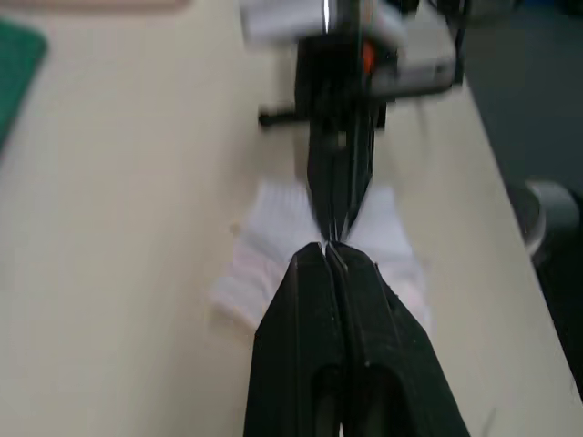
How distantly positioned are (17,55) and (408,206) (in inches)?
12.82

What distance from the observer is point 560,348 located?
168 millimetres

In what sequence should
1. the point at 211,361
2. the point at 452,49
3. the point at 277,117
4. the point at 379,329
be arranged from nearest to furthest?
1. the point at 379,329
2. the point at 211,361
3. the point at 277,117
4. the point at 452,49

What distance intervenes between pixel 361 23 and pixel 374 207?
9.3 cm

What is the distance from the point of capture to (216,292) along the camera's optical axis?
18.0cm

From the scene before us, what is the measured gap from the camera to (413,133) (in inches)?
9.46

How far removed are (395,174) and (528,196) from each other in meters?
0.18

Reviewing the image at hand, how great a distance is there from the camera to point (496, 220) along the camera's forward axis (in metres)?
0.20

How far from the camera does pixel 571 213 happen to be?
30.6 centimetres

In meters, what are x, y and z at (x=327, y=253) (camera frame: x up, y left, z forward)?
(-0.009, -0.009, 0.086)

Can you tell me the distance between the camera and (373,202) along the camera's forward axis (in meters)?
0.20

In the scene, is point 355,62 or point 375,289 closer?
point 375,289

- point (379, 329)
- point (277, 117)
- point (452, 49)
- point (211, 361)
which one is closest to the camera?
point (379, 329)

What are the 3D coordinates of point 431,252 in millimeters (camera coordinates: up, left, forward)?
(-19, -75, 192)

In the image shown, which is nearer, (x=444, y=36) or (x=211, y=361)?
(x=211, y=361)

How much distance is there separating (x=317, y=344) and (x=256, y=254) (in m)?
0.13

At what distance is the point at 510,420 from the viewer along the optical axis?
152mm

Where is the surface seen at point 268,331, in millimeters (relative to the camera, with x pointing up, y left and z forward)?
(-21, 4, 65)

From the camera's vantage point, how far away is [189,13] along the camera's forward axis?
328mm

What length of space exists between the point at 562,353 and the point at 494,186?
98 mm

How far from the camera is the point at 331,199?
7.05 inches

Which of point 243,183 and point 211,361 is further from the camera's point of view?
point 243,183

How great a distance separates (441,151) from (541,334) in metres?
0.12
